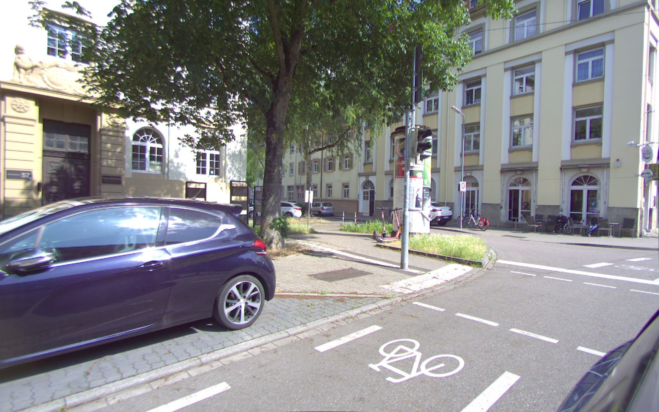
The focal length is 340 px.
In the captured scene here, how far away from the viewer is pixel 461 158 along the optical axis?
86.0 ft

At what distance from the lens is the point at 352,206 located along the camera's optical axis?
120ft

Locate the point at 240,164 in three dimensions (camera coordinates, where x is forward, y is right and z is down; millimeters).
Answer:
(21148, -5286, -2257)

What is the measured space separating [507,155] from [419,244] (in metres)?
16.9

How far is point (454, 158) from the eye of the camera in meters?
26.5

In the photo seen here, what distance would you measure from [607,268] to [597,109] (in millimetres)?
18932

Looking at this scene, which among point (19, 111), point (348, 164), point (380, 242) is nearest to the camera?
point (380, 242)

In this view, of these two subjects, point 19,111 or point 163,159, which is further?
point 163,159

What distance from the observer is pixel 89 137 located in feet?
53.7

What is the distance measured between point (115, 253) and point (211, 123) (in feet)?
33.3

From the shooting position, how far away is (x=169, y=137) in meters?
18.3

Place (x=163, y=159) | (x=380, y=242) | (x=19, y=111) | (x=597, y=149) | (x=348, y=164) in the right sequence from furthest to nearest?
(x=348, y=164) → (x=597, y=149) → (x=163, y=159) → (x=19, y=111) → (x=380, y=242)

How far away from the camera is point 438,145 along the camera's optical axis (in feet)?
90.8

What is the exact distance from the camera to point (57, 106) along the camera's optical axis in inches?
604

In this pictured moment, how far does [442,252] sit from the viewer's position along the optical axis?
368 inches

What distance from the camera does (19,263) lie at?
2537mm

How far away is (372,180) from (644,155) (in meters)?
19.9

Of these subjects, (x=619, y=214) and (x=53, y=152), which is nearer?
(x=53, y=152)

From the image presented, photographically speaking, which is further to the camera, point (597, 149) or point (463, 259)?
point (597, 149)

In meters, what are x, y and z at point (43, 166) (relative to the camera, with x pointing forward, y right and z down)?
(15.20, -12.59, -1.54)

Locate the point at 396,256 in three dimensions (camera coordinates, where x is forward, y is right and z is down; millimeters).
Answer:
(9099, 1900, 1389)

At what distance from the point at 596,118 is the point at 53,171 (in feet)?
105

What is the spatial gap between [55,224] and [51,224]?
0.49 m
